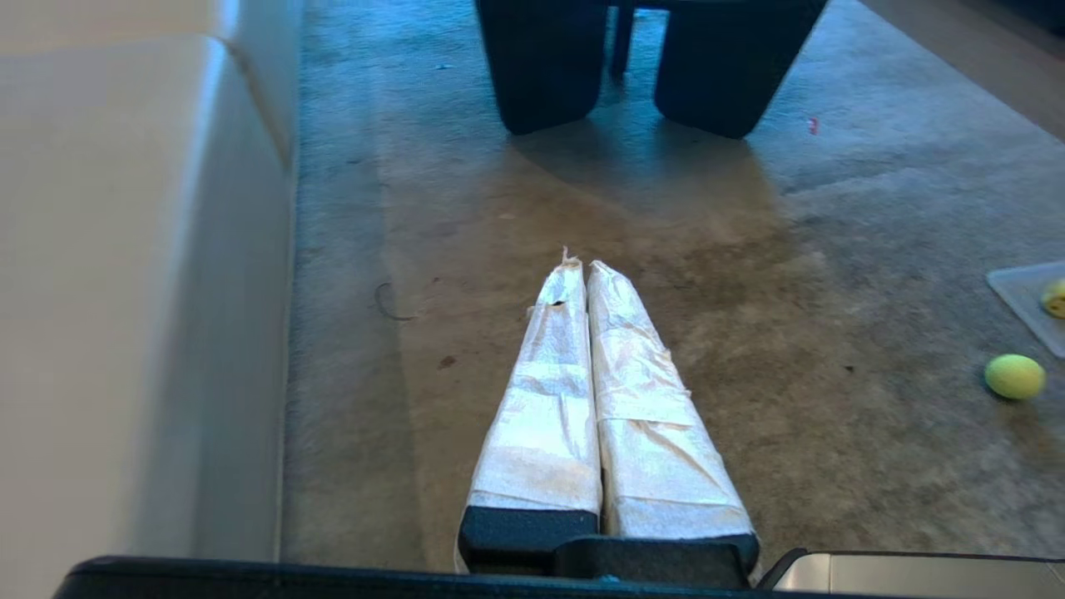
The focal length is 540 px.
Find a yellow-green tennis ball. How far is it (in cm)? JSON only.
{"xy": [1015, 375], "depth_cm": 78.0}
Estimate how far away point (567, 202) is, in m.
1.080
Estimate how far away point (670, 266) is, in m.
0.976
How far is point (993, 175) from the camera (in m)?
1.141
